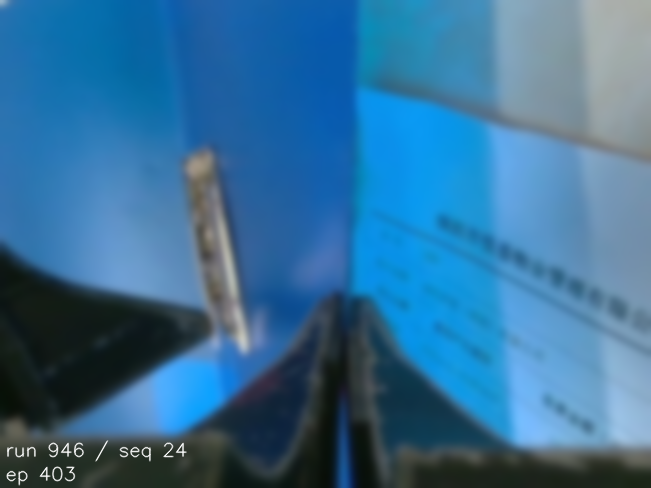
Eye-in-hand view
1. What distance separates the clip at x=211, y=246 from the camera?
Around 32.7cm.
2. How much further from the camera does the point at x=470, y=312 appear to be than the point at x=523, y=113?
Around 3.0cm.
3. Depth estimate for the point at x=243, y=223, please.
Around 30.0cm.
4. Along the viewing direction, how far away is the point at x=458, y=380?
Around 19.6cm.
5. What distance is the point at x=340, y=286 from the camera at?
Around 23.7cm.
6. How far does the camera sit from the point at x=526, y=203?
Around 15.9cm.
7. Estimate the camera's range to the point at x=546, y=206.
Around 15.4cm.
